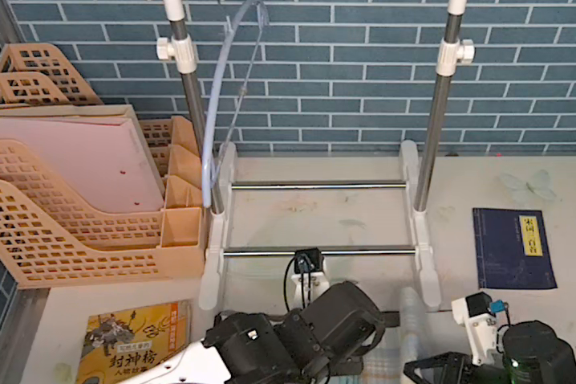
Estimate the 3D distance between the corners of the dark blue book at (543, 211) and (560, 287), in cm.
16.1
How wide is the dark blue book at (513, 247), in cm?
13.7
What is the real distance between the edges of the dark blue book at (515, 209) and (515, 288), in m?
0.17
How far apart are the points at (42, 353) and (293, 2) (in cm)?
70.9
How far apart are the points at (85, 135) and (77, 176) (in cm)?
9.6
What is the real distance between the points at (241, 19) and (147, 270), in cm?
46.0
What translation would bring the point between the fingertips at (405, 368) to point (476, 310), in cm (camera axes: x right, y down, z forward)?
8.4, -8.5, -4.2
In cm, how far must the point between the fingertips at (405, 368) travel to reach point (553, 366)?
23.5
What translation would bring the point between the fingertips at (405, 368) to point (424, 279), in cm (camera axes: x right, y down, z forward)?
6.3, -9.0, 22.8
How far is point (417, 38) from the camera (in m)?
1.05
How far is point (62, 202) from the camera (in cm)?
98.3
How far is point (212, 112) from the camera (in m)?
0.74
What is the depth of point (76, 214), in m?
1.01
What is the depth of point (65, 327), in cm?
98.7
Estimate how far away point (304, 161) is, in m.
1.24
